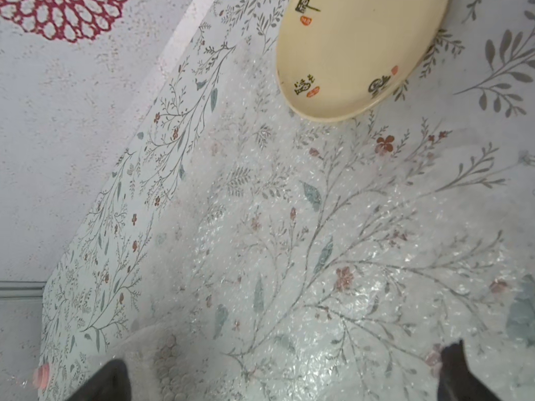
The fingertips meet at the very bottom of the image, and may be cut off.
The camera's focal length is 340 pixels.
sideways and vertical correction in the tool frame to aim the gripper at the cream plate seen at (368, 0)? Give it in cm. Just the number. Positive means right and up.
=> (6, 9)
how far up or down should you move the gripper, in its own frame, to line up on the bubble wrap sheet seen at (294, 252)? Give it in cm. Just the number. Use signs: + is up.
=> -8
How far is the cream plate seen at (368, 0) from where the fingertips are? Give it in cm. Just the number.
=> 26
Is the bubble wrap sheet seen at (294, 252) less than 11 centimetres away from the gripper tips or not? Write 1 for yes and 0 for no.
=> 0
